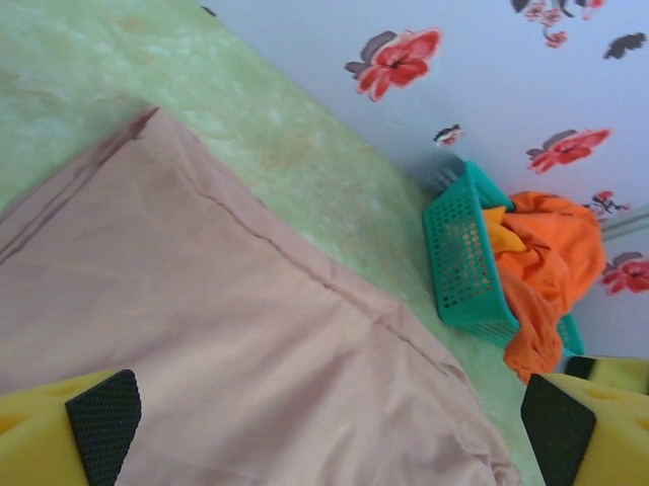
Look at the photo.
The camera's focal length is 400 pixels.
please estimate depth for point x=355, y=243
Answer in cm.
48.2
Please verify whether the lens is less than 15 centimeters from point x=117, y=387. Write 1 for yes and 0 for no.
1
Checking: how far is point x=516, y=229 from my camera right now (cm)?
60.5
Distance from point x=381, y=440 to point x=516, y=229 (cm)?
40.0
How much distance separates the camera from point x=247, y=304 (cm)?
33.0
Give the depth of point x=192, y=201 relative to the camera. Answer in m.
0.323
